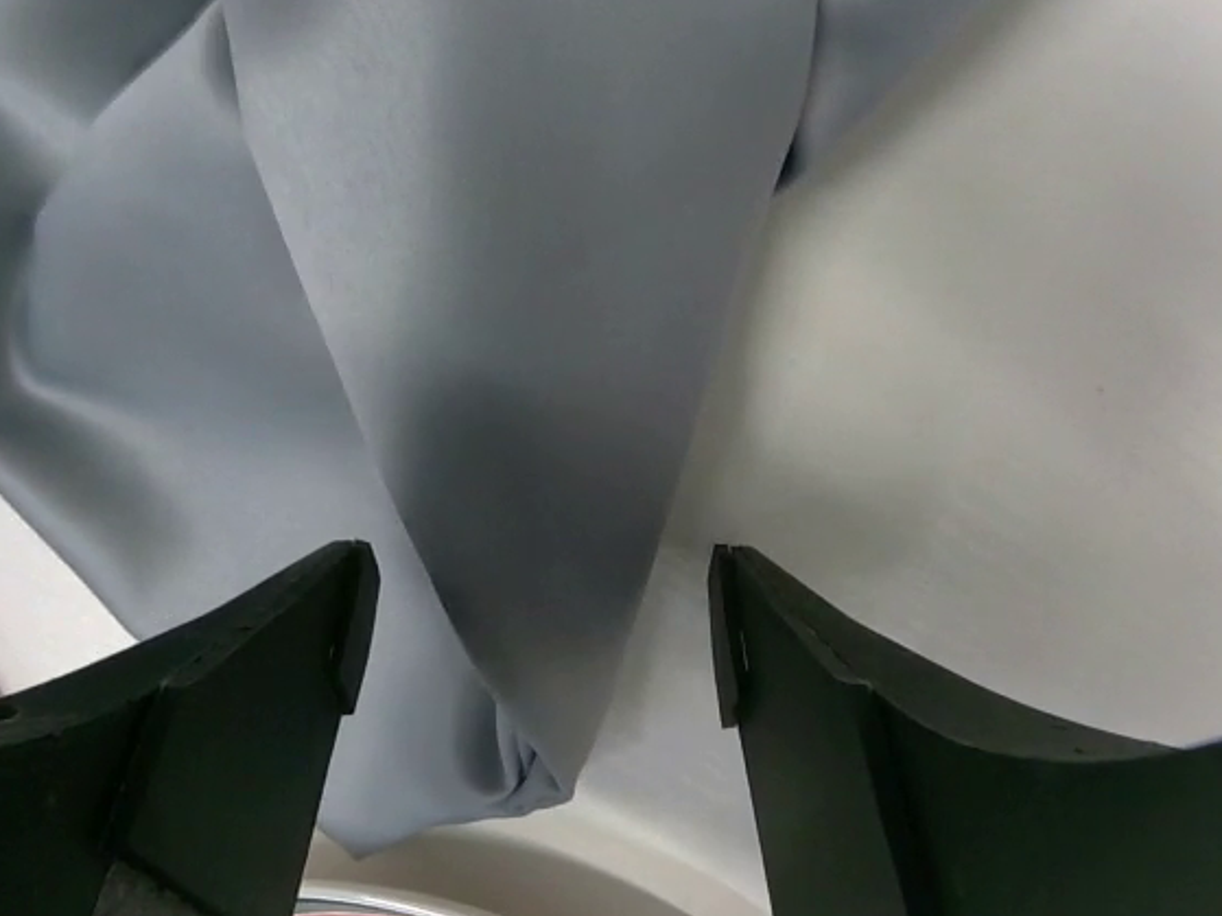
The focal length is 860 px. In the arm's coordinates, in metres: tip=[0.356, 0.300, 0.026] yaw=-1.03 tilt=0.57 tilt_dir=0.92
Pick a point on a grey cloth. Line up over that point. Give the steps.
Grey cloth: at (200, 337)
Spot straight below the gripper: (538, 562)
Error right in the picture ≈ -0.061 m
Error up in the picture ≈ 0.036 m
Picture right, in the arm's axes = (cos(yaw), sin(yaw)) = (cos(-1.03), sin(-1.03)) = (0.515, -0.857)
Picture up, in the arm's axes = (-sin(yaw), cos(yaw)) = (0.857, 0.515)
Move = error right × picture right + error up × picture up = -0.061 × (0.515, -0.857) + 0.036 × (0.857, 0.515) = (-0.001, 0.071) m
New position = tip + move = (0.356, 0.300) + (-0.001, 0.071) = (0.355, 0.371) m
Length of the move = √((-0.001)² + 0.071²) = 0.071 m
Lined up to begin with (within 0.02 m)? 0.071 ≥ 0.02, so no
